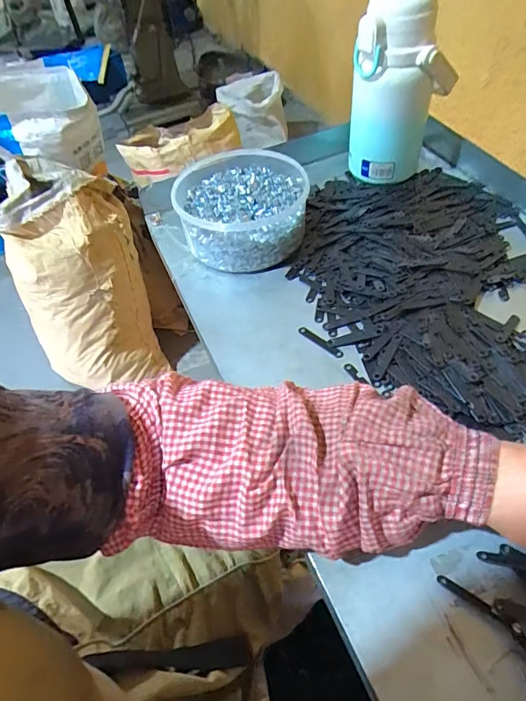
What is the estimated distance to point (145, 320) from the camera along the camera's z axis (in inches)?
50.36

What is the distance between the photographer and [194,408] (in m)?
0.299

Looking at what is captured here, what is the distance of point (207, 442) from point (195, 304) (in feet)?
0.795

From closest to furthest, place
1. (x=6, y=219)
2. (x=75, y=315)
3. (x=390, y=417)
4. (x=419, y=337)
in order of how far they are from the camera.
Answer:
(x=390, y=417)
(x=419, y=337)
(x=6, y=219)
(x=75, y=315)

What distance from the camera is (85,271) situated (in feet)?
3.708

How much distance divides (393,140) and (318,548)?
48.7 centimetres

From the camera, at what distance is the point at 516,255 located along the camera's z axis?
18.82 inches

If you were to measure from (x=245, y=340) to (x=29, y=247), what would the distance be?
2.755ft

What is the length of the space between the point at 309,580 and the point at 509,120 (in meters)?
1.456

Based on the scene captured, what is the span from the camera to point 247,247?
0.482m

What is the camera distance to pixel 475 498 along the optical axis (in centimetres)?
26.8

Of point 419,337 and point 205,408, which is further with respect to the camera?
point 419,337

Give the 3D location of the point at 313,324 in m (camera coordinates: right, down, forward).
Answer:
(0.050, -0.026, 0.448)

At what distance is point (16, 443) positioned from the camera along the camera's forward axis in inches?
9.10

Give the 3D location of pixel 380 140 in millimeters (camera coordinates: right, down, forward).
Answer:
(143, -257, 556)

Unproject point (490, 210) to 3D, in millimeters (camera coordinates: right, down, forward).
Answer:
(267, -165, 535)

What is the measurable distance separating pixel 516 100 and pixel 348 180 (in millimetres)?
1122

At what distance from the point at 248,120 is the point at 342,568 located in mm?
2239

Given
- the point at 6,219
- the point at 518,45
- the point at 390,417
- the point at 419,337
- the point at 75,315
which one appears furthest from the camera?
the point at 518,45

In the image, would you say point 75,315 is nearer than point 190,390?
No

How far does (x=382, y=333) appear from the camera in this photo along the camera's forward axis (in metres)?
0.422

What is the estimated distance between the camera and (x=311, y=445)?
0.927 ft
